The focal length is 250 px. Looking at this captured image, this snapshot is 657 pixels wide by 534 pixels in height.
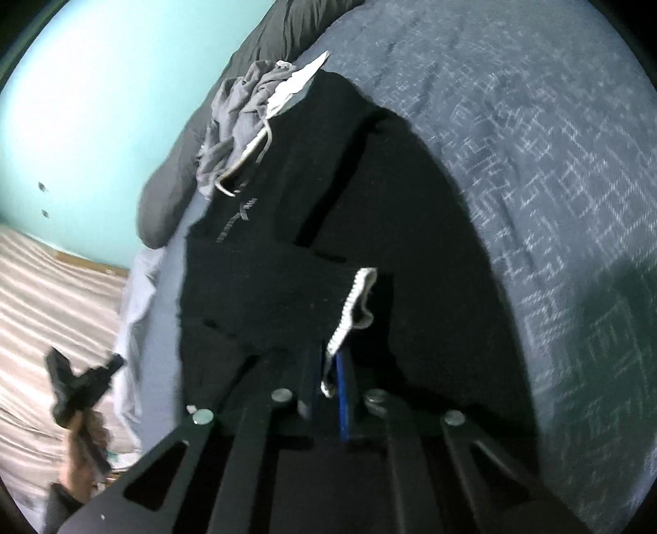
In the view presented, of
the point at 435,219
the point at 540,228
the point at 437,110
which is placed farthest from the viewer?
the point at 437,110

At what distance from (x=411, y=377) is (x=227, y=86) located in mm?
869

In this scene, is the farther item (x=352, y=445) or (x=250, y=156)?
(x=250, y=156)

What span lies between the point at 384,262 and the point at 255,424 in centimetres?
10.3

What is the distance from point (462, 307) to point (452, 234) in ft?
0.117

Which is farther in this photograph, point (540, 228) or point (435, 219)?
point (435, 219)

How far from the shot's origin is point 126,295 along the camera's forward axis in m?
1.348

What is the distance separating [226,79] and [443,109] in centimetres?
78.3

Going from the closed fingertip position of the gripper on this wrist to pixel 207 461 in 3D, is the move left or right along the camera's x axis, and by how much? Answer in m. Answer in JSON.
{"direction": "left", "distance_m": 0.032}

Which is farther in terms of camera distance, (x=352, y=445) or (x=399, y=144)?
(x=399, y=144)

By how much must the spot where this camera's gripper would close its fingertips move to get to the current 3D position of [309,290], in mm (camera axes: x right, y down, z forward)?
(-11, -31, 15)

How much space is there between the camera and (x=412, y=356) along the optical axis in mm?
108

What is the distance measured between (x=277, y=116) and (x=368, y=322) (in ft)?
1.234

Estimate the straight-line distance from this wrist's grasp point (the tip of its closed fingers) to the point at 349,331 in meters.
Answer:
0.019

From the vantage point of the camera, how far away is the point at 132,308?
3.771 feet

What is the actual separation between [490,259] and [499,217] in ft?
0.077

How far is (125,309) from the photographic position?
4.181 ft

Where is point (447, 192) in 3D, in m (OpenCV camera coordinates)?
(0.064, -0.047, 0.116)

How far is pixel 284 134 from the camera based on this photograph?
301mm

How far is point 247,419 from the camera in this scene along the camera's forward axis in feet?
0.208

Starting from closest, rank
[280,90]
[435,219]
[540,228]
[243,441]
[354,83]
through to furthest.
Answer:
[243,441]
[540,228]
[435,219]
[354,83]
[280,90]

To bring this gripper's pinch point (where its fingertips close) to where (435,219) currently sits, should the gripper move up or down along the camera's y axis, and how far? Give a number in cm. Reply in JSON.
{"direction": "up", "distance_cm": 6.8}

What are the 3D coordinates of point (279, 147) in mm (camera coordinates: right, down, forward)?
(-61, -175, 293)

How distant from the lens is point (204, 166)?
0.533 m

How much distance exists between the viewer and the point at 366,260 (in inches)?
5.67

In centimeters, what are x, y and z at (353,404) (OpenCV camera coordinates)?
(0.9, 3.9, 7.3)

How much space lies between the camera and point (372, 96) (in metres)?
0.201
